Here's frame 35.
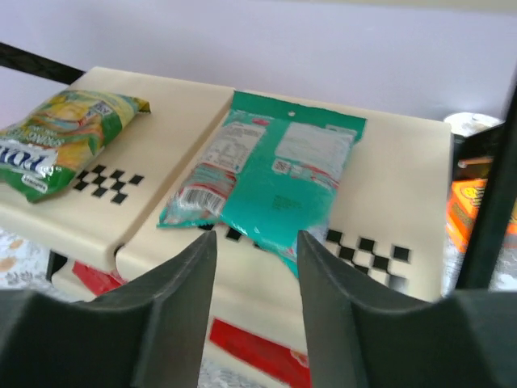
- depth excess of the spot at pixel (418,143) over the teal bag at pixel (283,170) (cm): 4.6
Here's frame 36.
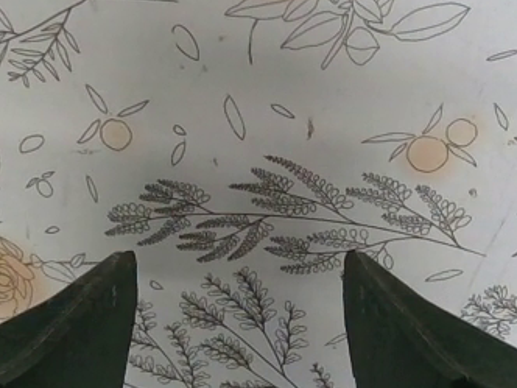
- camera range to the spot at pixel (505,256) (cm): 18.3
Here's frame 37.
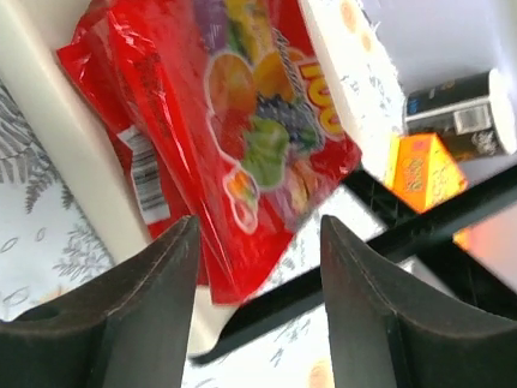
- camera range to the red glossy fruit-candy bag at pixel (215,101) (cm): 21.3
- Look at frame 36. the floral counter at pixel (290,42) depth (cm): 16.6
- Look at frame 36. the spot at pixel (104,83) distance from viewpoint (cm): 17.2
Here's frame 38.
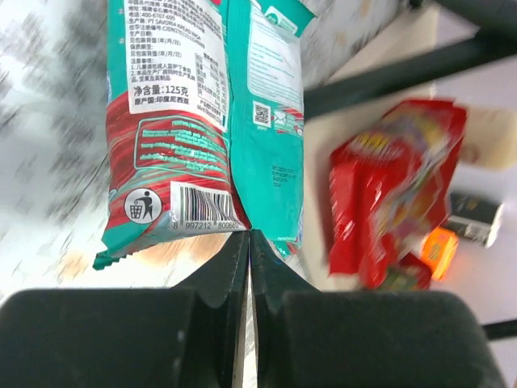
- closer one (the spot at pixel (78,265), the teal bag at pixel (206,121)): teal bag at pixel (206,121)
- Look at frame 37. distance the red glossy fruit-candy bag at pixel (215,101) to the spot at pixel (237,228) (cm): 5.8
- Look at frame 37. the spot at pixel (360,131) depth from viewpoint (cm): 48.3
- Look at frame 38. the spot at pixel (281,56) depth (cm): 17.6
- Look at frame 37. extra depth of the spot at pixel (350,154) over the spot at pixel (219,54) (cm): 6.9
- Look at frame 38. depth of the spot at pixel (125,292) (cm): 3.4
